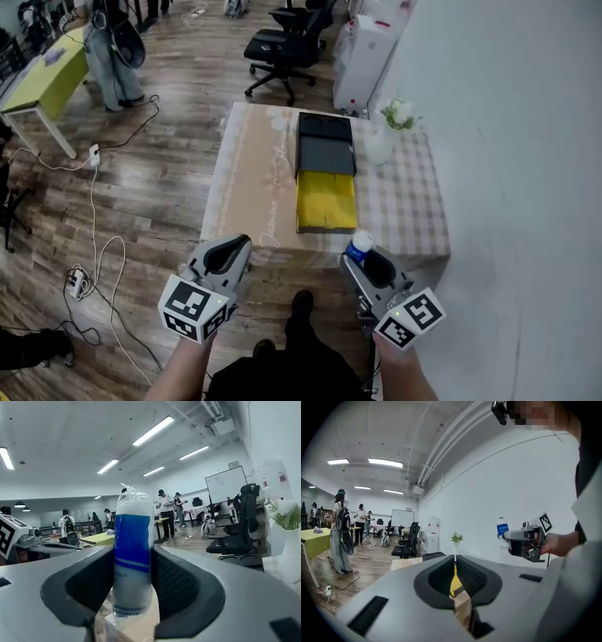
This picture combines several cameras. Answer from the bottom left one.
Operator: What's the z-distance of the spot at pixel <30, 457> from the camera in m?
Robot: 2.88
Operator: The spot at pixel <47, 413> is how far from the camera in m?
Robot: 1.59
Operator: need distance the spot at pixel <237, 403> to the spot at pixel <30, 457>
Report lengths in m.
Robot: 6.28
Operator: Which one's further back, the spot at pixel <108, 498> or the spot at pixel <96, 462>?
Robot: spot at pixel <108, 498>
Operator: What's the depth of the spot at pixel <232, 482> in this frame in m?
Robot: 3.38
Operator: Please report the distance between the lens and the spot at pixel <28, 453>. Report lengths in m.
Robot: 2.68
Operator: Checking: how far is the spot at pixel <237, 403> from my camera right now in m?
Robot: 1.48
